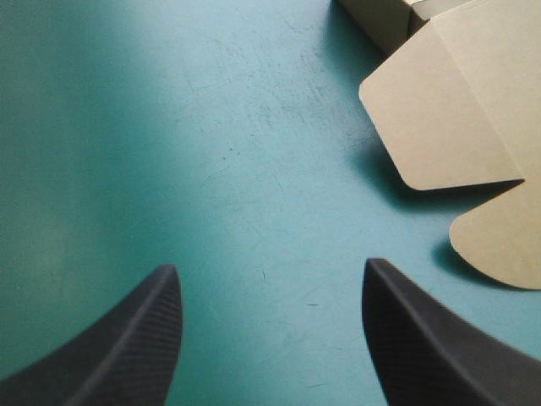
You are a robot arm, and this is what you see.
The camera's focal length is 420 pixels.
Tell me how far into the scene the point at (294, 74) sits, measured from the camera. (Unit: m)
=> 0.521 meters
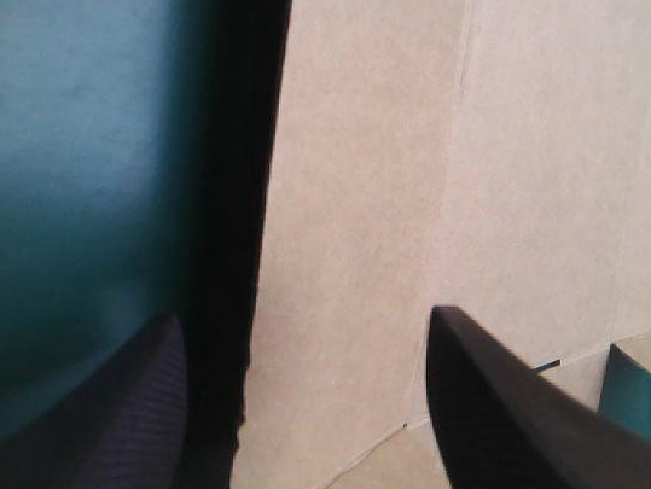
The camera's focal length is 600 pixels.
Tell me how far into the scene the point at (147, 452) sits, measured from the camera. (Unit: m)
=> 0.096 meters
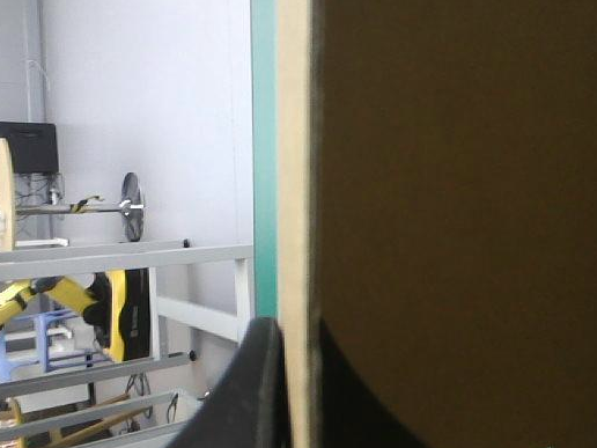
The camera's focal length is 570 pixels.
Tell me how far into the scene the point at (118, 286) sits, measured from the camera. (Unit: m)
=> 3.049 meters
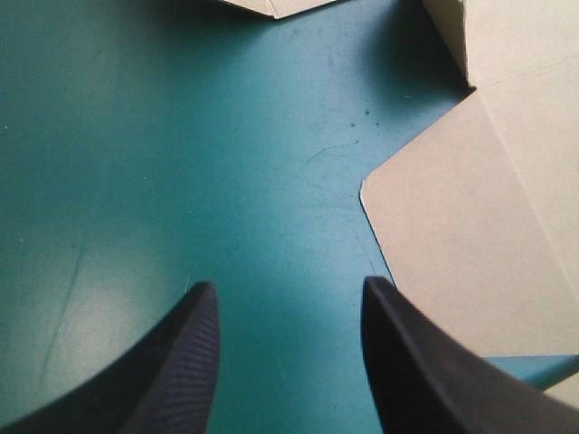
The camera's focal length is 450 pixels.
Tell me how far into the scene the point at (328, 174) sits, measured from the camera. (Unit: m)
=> 0.302 meters
